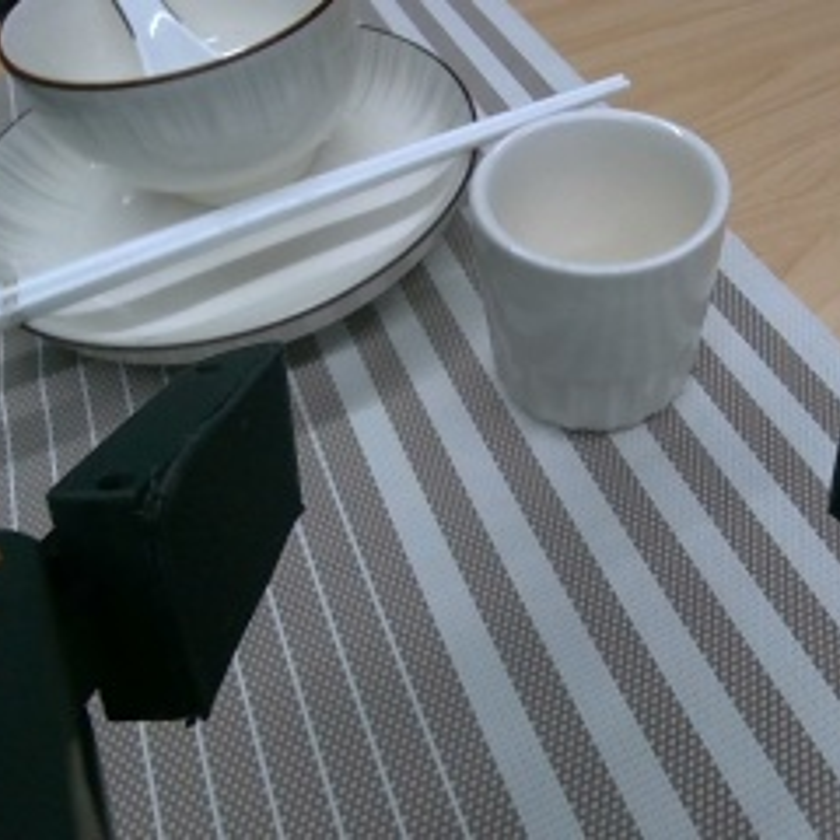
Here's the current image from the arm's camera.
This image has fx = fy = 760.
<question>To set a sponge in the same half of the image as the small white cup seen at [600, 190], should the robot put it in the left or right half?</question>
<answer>right</answer>
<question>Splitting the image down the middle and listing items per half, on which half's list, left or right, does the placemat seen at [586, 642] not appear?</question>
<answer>left</answer>
